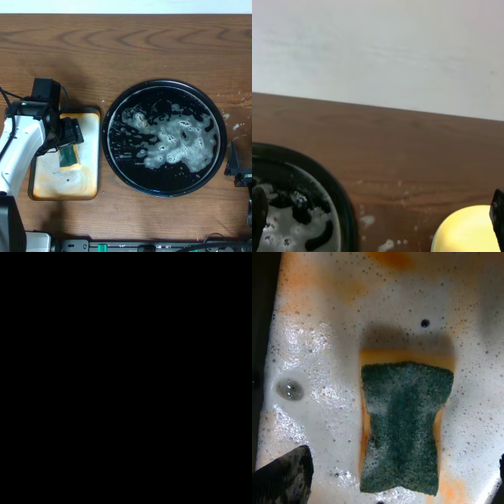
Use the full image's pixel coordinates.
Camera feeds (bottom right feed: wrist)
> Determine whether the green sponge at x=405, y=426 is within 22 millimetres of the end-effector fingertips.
Nope
